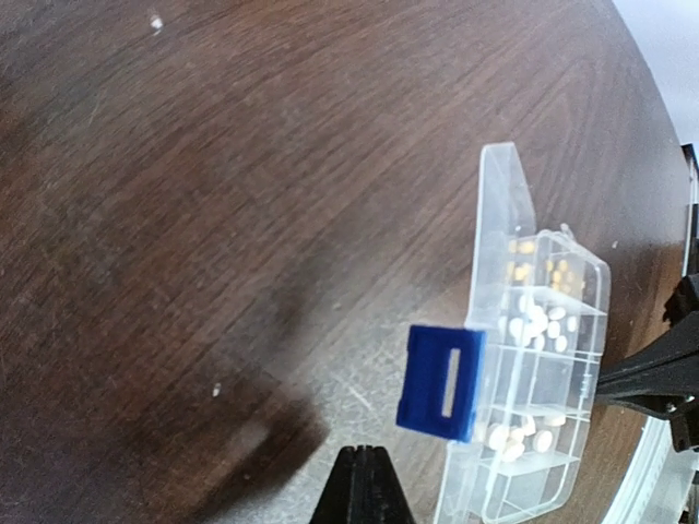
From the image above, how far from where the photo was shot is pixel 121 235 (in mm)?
82

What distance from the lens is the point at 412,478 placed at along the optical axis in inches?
4.77

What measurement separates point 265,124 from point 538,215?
0.430ft

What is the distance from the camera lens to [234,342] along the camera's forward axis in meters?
0.095

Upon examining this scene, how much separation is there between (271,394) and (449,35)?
0.165m

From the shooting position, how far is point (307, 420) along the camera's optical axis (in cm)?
10.4

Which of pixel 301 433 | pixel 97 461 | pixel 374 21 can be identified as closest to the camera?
pixel 97 461

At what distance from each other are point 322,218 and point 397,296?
0.035 metres

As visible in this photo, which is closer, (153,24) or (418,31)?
(153,24)

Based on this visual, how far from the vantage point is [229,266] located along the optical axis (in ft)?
0.314

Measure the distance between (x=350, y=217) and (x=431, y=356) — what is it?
0.053m

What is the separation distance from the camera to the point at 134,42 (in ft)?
0.269

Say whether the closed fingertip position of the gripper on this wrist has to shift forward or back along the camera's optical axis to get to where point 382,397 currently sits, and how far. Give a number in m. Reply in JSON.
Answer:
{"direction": "forward", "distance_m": 0.023}

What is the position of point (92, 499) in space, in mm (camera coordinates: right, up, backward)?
(-75, -64, -71)

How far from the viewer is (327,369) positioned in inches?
4.24

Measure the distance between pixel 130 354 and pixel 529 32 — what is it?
0.257 meters

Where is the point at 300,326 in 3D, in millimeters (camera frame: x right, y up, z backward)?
(-17, -16, -105)

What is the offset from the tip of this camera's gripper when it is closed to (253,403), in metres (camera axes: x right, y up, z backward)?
(-0.031, 0.016, -0.004)

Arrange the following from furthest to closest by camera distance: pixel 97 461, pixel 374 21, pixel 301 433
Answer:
pixel 374 21 → pixel 301 433 → pixel 97 461

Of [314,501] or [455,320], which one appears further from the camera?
[455,320]

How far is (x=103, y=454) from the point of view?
75 mm

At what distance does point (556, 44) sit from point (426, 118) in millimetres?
162

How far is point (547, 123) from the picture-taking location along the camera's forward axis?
6.90 inches

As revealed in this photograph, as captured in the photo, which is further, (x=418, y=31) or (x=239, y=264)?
(x=418, y=31)

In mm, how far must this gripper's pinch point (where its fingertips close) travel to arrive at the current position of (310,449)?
19

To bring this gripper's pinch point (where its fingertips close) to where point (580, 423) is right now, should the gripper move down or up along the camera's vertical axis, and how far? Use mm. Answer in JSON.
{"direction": "down", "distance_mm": 24}

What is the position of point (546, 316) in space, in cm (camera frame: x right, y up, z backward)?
(8.4, -1.9, -15.1)
